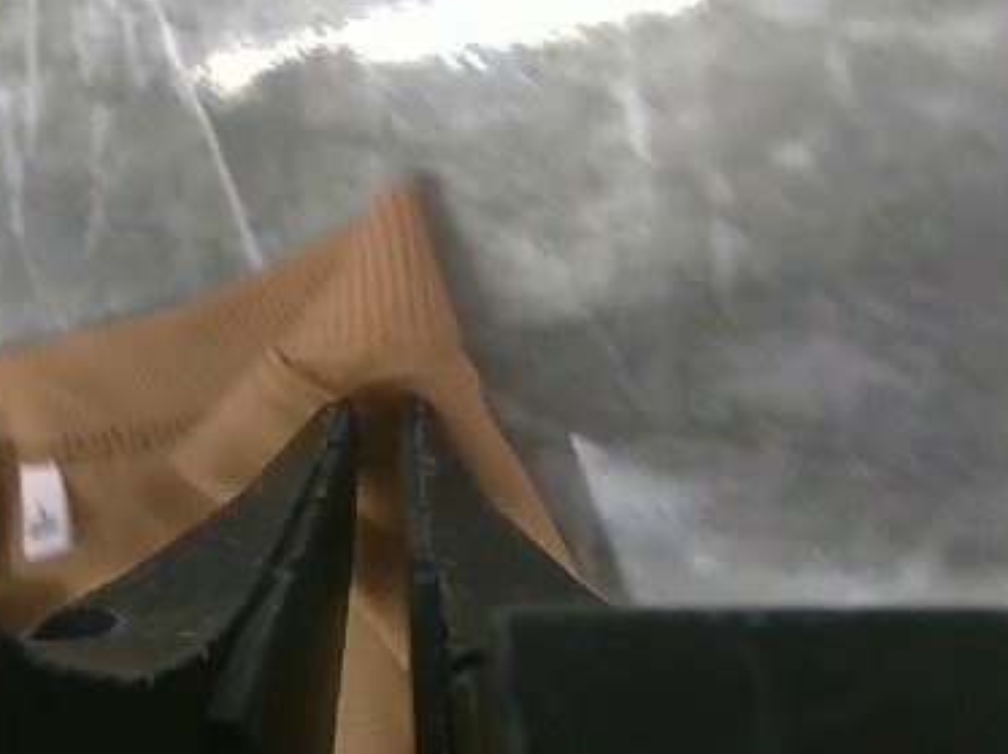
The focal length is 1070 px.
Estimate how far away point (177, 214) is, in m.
0.172
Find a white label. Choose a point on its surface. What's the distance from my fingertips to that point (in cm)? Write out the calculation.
Where the fingertips would meet: pixel (376, 429), depth ≈ 14.9 cm
White label: pixel (47, 525), depth ≈ 19.3 cm
Ahead = object depth − fingertip depth = 19.3 − 14.9 = 4.4 cm
Right of the fingertips ≈ -6.2 cm
Down from the fingertips ≈ 2.3 cm
Distance = √(ahead² + right² + down²) = √(4.4² + (-6.2)² + 2.3²) = 7.9 cm
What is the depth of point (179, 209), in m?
0.171
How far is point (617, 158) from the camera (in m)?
0.140
